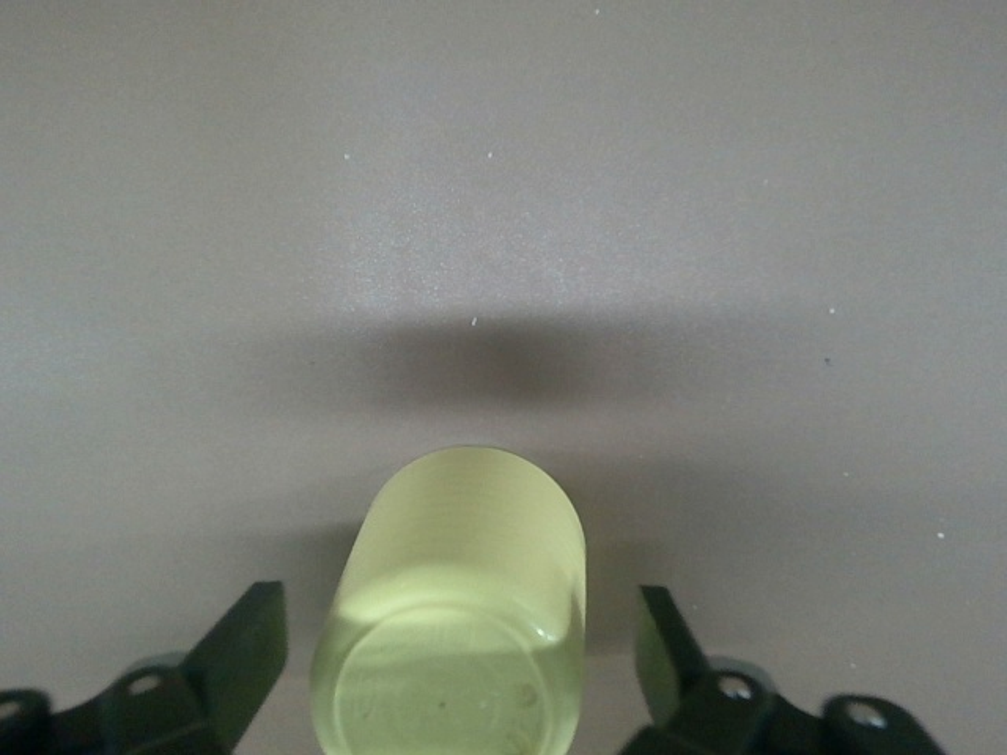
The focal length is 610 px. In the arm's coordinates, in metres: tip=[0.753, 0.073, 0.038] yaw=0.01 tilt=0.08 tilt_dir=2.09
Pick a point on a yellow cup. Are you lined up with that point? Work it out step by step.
Yellow cup: at (449, 653)
Where the gripper would land: (467, 601)
Gap right in the picture ~ 0.001 m
Gap up in the picture ~ 0.008 m (measured in the arm's xy plane; from this camera angle, the point appears below the landing spot)
Picture right, in the arm's axes = (cos(yaw), sin(yaw)) = (cos(0.01), sin(0.01)) = (1.000, 0.010)
Picture up, in the arm's axes = (-sin(yaw), cos(yaw)) = (-0.010, 1.000)
Move = gap right * picture right + gap up * picture up = 0.001 * (1.000, 0.010) + 0.008 * (-0.010, 1.000) = (0.001, 0.008) m
New position = tip + move = (0.753, 0.073) + (0.001, 0.008) = (0.754, 0.081) m
Length of the move = sqrt(0.001**2 + 0.008**2) = 0.008 m
Lined up (within 0.02 m)? 0.008 < 0.02, so yes
